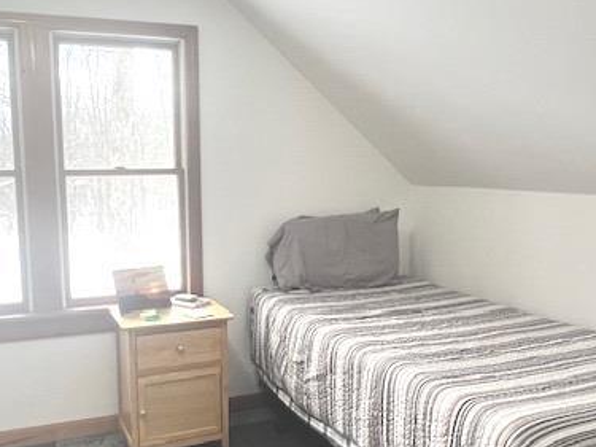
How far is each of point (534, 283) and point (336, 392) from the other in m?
1.16

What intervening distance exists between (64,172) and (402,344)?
1.78 m

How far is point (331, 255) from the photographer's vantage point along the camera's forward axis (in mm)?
3272

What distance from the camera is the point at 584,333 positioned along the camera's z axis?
255cm

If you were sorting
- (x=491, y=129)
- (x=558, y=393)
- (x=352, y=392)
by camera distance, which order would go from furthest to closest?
(x=491, y=129) > (x=352, y=392) > (x=558, y=393)

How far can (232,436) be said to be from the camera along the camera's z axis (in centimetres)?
305

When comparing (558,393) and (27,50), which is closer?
(558,393)

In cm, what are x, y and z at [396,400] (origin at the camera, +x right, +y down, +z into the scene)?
(32, 57, 203)

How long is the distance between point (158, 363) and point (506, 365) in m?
1.43

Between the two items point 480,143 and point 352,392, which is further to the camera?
point 480,143

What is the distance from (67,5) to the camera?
112 inches

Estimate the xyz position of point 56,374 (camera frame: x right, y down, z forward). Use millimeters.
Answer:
(-1180, 737, 2947)

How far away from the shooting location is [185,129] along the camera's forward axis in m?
3.15

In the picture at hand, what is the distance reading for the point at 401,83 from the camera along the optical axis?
2.84 metres

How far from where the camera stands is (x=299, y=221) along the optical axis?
3273 mm

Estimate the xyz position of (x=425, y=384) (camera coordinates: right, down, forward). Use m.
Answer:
(0.39, 0.50, 1.95)

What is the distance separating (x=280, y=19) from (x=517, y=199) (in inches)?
55.5

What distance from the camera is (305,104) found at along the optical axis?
11.2 feet

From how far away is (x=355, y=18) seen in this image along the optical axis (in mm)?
2591

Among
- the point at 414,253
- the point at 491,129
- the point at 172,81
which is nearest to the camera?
the point at 491,129

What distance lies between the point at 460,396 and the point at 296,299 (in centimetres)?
130

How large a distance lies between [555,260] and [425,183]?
99 cm
